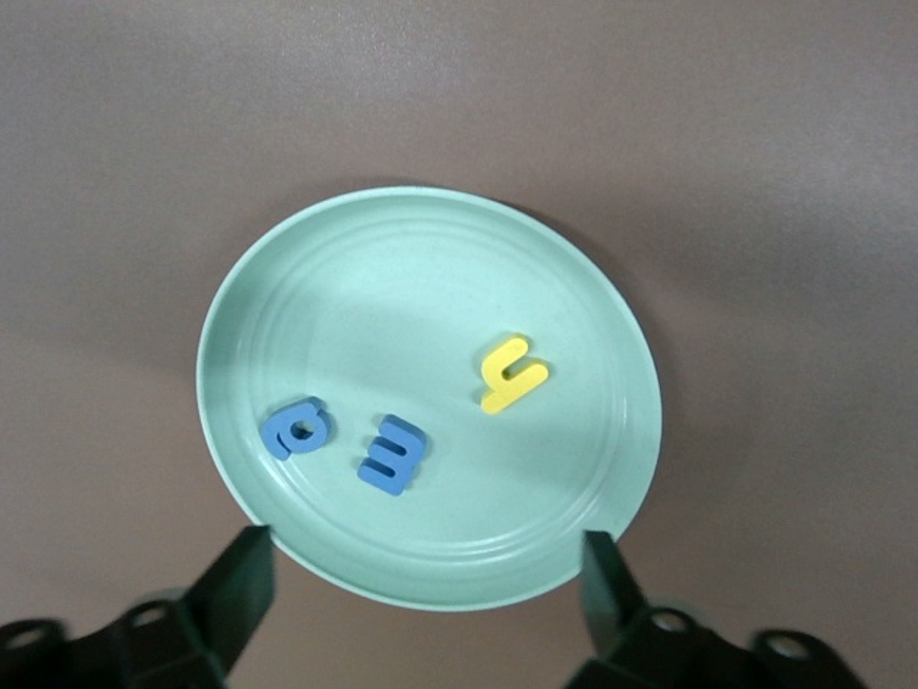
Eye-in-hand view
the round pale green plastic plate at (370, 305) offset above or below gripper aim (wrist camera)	up 7.5 centimetres
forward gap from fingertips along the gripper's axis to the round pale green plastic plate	8.5 centimetres
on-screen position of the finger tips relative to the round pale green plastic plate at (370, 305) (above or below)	below
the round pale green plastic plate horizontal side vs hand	left
